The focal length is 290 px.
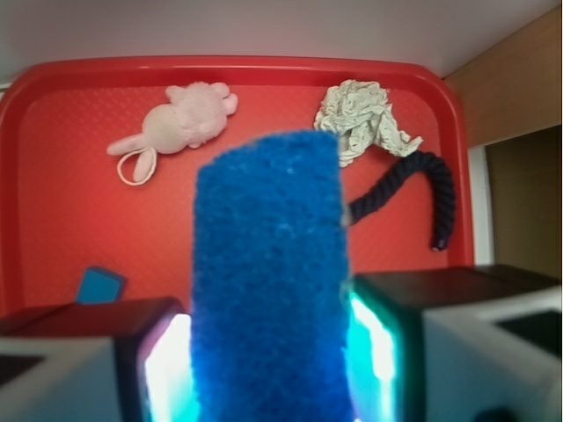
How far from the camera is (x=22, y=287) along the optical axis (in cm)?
22.7

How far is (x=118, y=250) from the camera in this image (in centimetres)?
23.8

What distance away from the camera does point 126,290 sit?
0.238 meters

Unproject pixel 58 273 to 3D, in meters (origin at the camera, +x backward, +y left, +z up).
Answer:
(-0.232, 0.174, -0.049)

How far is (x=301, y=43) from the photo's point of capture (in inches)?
9.18

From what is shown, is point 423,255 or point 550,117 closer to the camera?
point 550,117

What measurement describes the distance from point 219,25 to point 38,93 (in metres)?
0.167

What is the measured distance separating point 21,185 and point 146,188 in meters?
0.107

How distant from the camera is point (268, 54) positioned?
0.247 metres

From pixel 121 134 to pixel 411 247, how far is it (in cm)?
28.0

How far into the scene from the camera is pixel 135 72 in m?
0.235

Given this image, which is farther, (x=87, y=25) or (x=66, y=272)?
(x=66, y=272)

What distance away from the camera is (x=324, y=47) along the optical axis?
238 millimetres

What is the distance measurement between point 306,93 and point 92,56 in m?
0.186

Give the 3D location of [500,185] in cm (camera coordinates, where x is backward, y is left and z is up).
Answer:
(-28.1, -23.8, 3.1)

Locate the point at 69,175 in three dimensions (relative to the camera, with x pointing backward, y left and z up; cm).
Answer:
(-23.5, 16.6, 3.3)

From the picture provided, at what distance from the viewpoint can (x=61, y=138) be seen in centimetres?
23.5

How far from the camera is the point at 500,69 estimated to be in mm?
221

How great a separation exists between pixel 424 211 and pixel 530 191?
0.099 m

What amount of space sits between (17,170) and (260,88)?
0.222m

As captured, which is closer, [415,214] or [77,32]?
[77,32]
